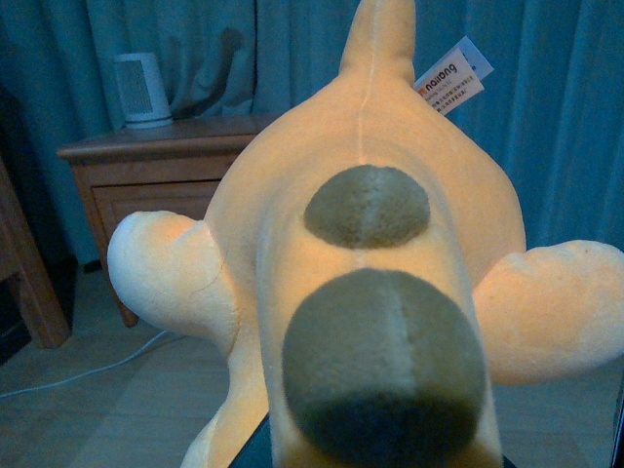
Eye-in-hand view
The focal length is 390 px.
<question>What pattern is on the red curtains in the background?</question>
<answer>The curtains are not red; they are plain blue-teal.</answer>
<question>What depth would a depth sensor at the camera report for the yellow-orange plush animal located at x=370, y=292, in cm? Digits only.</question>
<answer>6.1</answer>
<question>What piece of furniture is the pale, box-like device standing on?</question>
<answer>A wooden cabinet</answer>
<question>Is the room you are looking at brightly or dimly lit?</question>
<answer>Dimly lit</answer>
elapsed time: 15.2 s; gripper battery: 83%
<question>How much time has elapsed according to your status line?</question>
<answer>The elapsed time is 15.2 s.</answer>
